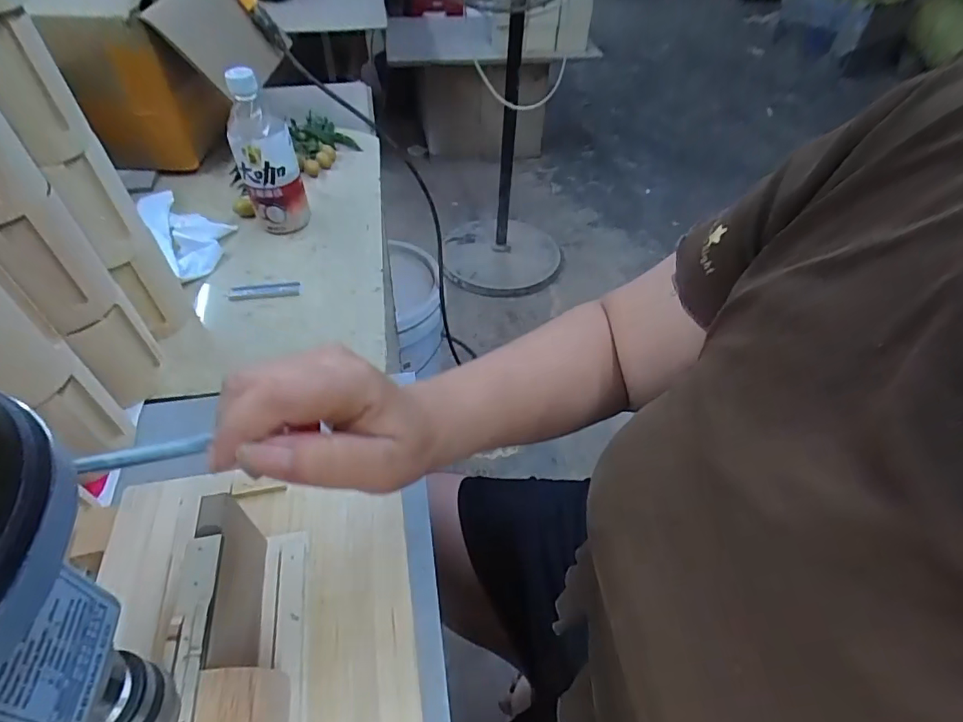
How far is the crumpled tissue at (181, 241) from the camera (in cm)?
64.5
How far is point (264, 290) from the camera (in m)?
0.59
